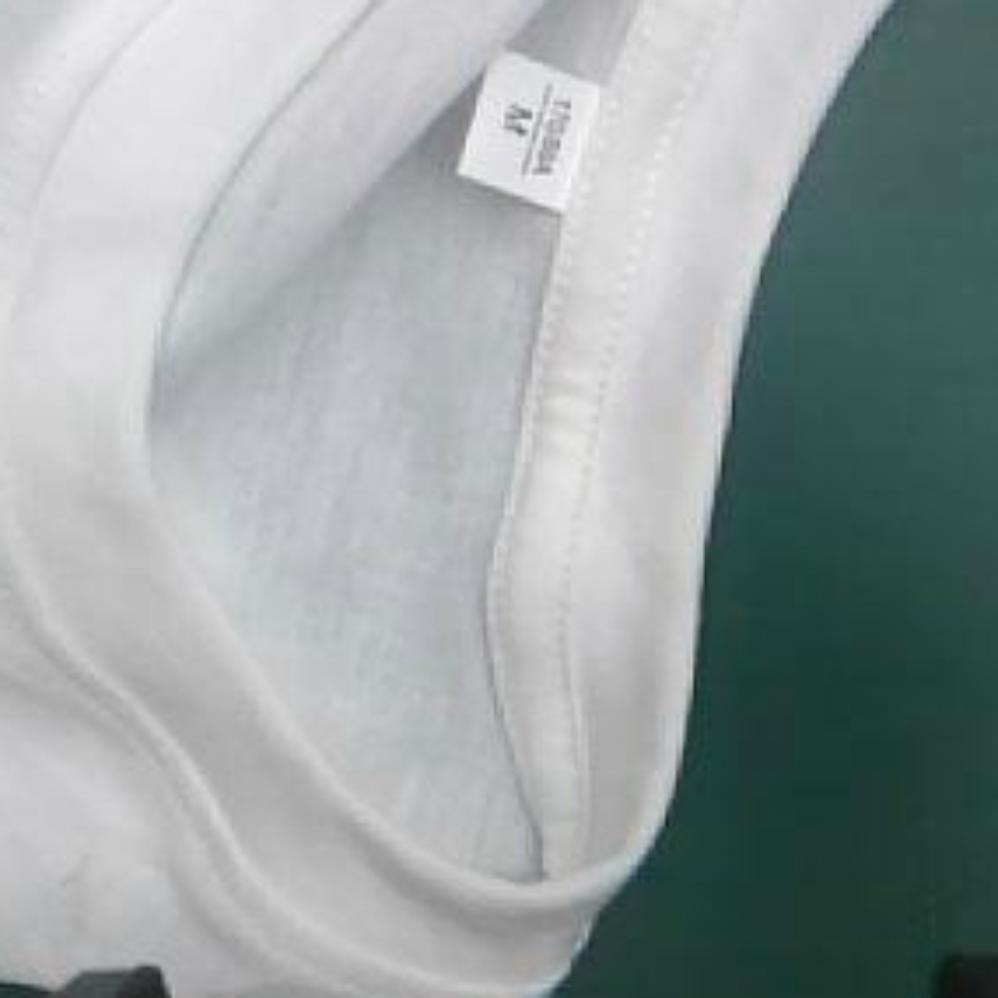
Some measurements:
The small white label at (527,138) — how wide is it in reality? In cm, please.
1.4 cm
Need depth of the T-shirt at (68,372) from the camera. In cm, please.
The camera is 22.0 cm from the T-shirt at (68,372).
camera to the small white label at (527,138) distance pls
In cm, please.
21.1 cm.
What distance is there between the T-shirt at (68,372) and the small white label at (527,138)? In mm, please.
They're about 65 mm apart.
